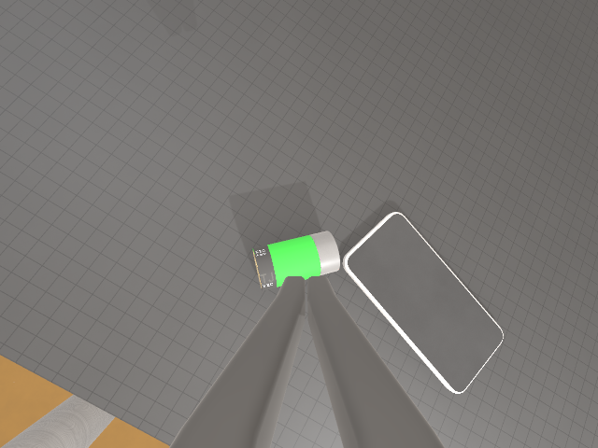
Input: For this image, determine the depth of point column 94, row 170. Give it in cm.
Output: approx. 21.3 centimeters
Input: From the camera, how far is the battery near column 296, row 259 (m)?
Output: approx. 0.197 meters
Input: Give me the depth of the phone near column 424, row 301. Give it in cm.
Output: approx. 23.6 centimeters
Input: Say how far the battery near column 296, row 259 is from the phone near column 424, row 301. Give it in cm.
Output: approx. 12.4 centimeters
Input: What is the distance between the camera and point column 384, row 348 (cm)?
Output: approx. 23.2 centimeters
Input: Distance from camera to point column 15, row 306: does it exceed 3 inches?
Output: yes
